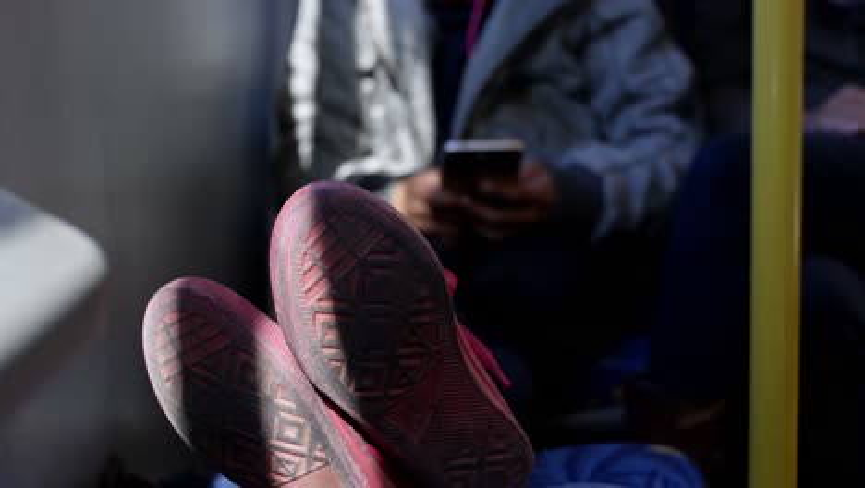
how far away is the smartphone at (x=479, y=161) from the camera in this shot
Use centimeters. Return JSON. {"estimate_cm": 150.3}
